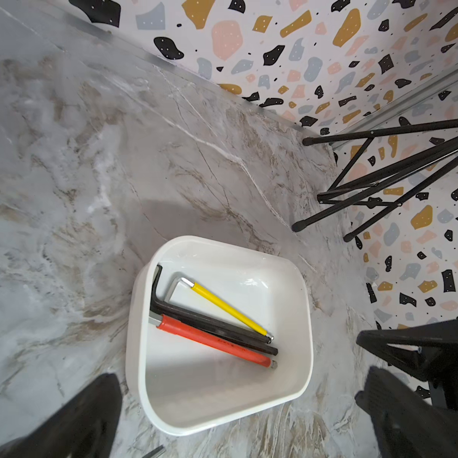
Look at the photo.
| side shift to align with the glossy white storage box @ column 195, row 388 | left by 5 centimeters |
